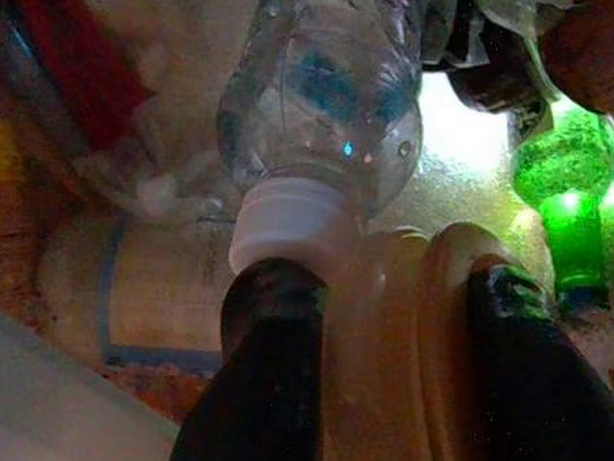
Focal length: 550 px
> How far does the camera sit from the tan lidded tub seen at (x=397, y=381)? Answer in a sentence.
From the look of it, the tan lidded tub seen at (x=397, y=381) is 7.1 centimeters from the camera.
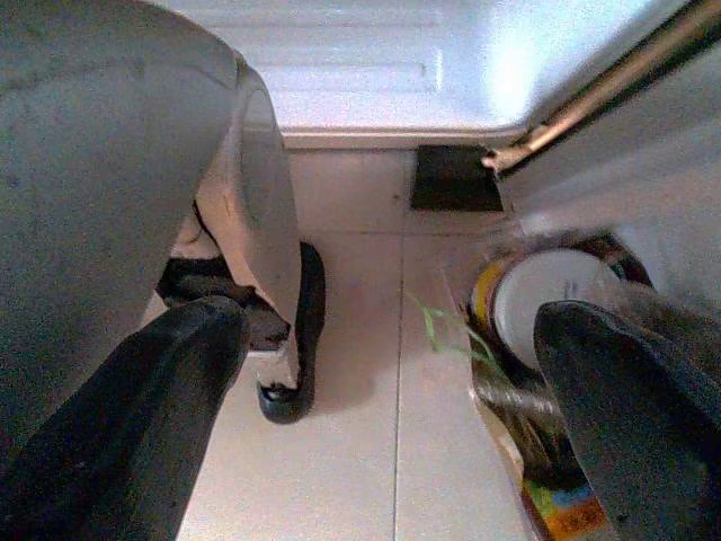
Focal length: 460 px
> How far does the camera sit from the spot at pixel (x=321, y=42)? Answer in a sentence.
From the look of it, the spot at pixel (x=321, y=42) is 40.2 centimeters from the camera.
